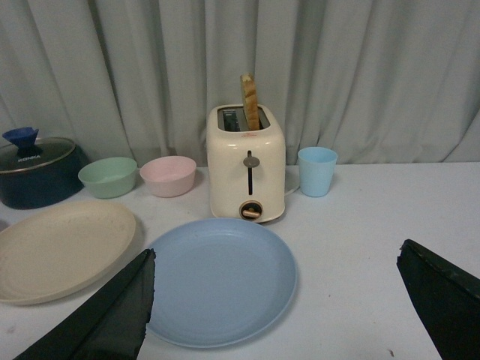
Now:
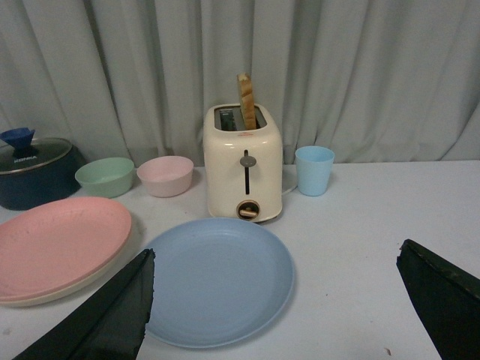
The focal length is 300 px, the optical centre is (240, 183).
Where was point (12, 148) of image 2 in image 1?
[16, 148]
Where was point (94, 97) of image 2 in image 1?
[98, 97]
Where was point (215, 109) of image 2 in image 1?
[218, 110]
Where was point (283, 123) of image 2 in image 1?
[286, 124]
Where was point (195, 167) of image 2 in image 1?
[198, 167]
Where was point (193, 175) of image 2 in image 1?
[196, 176]
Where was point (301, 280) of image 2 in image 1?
[303, 280]
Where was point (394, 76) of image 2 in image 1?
[398, 77]
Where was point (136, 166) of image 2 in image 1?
[138, 165]
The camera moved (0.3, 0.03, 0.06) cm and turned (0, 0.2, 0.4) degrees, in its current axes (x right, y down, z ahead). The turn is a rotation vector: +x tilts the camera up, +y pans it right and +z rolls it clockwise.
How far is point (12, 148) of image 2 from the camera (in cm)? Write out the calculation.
Match in image 1: (16, 148)
Lens distortion: small
Without the rotation = (16, 148) rotated by (0, -0.2, -0.4) degrees = (14, 149)
Parallax in x = 14 - 12 = 2 px, too small to triangulate
Depth by eye ≈ 60.2 cm
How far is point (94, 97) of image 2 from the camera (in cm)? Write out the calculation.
Match in image 1: (98, 97)
Lens distortion: small
Without the rotation = (98, 97) rotated by (0, -0.2, -0.4) degrees = (96, 98)
Parallax in x = 96 - 94 = 2 px, too small to triangulate
Depth by eye ≈ 61.9 cm
